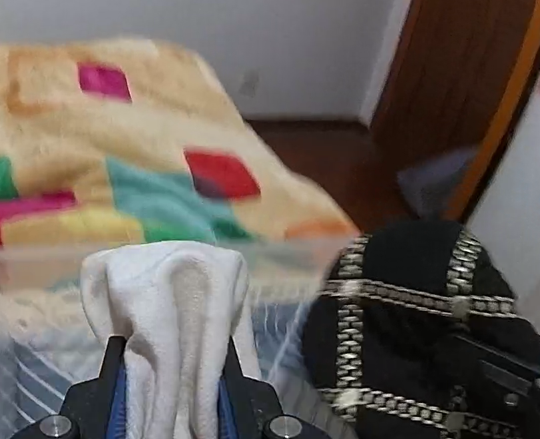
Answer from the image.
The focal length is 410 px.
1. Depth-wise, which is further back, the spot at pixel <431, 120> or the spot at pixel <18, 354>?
the spot at pixel <431, 120>
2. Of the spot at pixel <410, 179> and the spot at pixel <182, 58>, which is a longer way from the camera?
the spot at pixel <410, 179>
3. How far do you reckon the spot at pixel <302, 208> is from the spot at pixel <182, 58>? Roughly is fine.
16 inches
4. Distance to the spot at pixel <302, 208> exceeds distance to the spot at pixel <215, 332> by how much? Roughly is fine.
16 inches
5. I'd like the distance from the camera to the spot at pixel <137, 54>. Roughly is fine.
26 inches
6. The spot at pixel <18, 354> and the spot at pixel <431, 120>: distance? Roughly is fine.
83 inches
